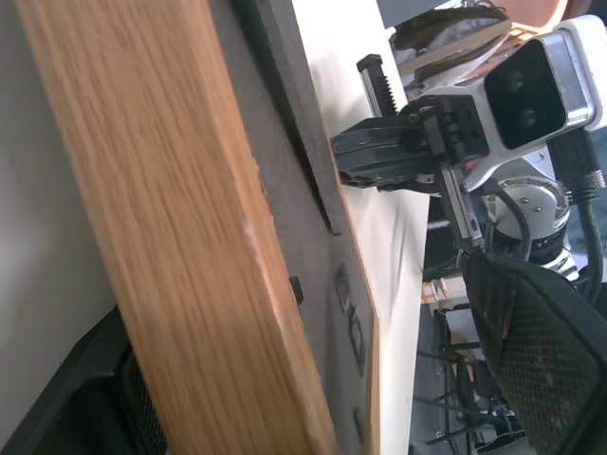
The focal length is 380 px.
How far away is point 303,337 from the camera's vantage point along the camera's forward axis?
5.8 centimetres

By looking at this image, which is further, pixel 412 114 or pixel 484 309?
pixel 412 114

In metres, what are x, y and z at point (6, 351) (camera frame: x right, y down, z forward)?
(-0.053, 0.022, 0.066)

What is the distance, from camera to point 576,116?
14.1cm

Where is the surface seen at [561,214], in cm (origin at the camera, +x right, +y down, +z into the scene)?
(18.3, -1.0, 26.2)

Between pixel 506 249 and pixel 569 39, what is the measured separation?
0.638 ft

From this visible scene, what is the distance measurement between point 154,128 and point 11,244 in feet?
0.129

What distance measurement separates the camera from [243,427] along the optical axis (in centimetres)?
5.4

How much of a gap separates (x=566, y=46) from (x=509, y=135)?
39 mm

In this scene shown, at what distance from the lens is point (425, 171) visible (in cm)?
19.2

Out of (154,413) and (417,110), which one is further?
(417,110)

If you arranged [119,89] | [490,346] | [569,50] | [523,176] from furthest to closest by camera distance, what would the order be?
[523,176]
[569,50]
[490,346]
[119,89]

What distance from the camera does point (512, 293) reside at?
7.3cm

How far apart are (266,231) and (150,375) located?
27 mm

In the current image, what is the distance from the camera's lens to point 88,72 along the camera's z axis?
52 mm

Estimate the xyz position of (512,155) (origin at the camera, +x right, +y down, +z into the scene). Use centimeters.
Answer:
(9.7, -3.4, 17.2)

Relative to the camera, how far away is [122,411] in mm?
61

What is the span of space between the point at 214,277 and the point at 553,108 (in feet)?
0.508

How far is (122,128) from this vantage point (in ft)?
0.169

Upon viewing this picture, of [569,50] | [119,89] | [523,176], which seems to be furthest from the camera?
[523,176]

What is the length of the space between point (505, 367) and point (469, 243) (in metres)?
0.131

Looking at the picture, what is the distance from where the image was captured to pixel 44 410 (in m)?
0.055
